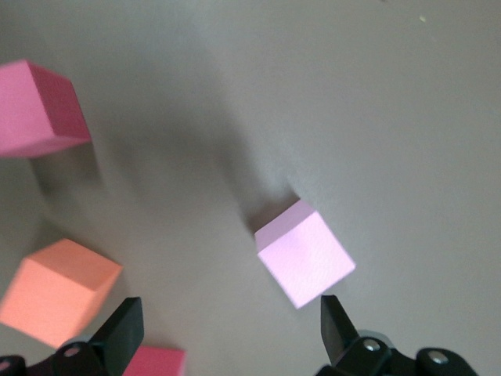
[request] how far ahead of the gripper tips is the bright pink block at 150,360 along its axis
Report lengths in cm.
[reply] approximately 11.6 cm
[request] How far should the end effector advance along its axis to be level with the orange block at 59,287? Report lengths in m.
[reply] approximately 0.077 m
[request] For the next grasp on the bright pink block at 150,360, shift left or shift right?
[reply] left
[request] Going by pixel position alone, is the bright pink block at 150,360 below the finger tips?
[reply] yes
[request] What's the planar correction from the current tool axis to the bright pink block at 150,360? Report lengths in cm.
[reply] left 8.7 cm, down 12.1 cm
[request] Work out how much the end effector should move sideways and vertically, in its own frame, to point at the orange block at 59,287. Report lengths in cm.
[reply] left 14.4 cm, down 2.9 cm
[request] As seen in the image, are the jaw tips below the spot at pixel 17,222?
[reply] yes
